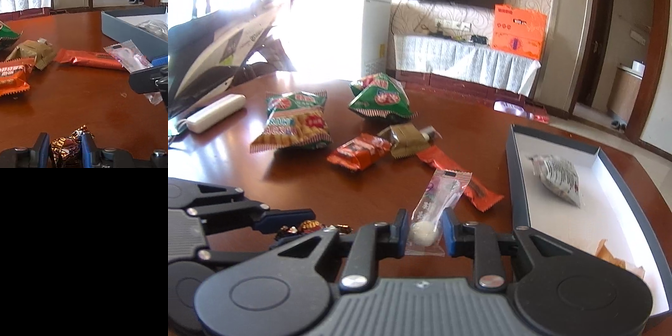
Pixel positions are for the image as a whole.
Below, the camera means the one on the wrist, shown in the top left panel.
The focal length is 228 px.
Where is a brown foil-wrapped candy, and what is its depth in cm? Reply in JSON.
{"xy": [63, 159], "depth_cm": 13.8}
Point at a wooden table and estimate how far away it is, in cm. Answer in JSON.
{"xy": [96, 114], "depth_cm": 21.7}
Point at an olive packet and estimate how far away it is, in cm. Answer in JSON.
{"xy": [33, 53], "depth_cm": 29.2}
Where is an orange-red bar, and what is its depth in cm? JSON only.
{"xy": [87, 57], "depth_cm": 29.9}
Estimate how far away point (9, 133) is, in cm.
19.8
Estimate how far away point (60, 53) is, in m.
0.322
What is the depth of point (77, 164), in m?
0.147
